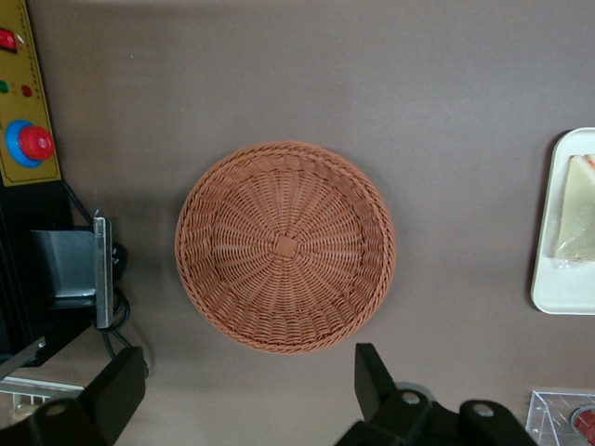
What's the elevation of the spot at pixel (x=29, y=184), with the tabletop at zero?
3.0 in.
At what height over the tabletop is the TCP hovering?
14.3 in.
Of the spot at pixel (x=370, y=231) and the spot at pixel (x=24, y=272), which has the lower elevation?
The spot at pixel (x=370, y=231).
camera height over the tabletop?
20.1 in.
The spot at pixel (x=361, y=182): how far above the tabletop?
2.2 in.
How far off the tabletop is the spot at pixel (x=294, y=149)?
2.2 in.
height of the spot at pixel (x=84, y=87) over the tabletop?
0.0 in.
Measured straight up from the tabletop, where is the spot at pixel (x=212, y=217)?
0.8 in.
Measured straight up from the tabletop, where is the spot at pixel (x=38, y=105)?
1.3 in.
